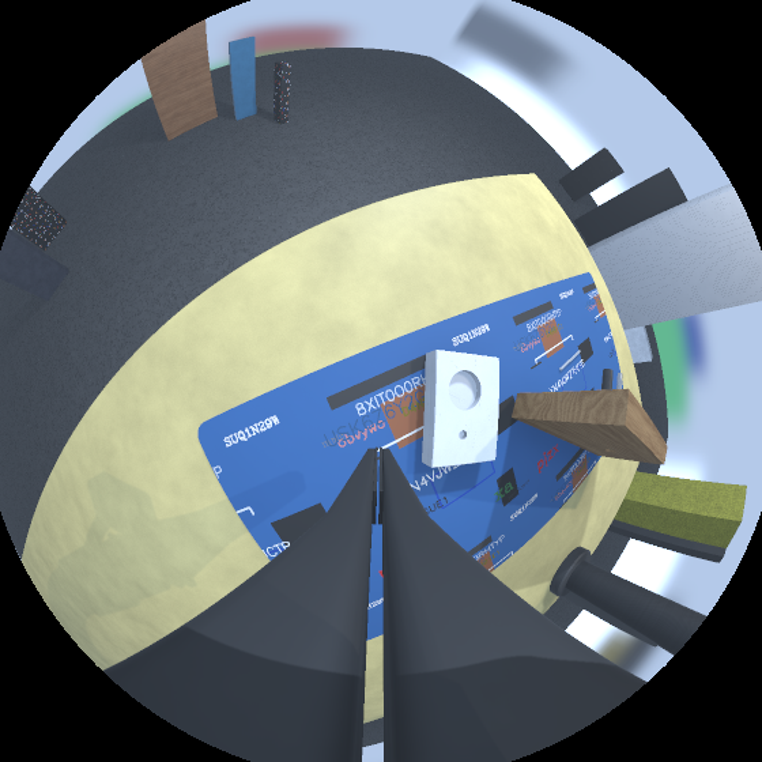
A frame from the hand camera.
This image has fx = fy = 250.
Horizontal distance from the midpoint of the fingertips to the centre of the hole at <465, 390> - 83mm
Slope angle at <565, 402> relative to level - 90°
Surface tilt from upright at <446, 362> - 90°
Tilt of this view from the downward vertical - 16°
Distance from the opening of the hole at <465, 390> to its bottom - 6mm
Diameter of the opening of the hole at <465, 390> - 29mm
